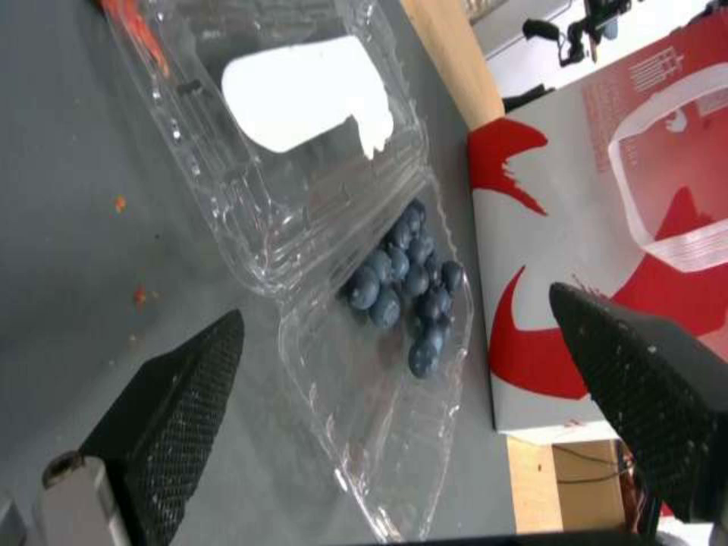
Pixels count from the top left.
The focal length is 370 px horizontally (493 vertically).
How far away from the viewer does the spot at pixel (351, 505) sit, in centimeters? 19.9 centimeters
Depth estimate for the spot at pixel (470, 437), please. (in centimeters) 34.0 centimeters
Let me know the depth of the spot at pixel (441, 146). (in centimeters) 41.3 centimeters
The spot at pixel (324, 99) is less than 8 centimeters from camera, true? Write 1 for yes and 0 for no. 0
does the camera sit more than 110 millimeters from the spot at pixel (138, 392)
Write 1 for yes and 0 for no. 0
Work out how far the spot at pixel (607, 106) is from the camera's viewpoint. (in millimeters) 380 millimeters
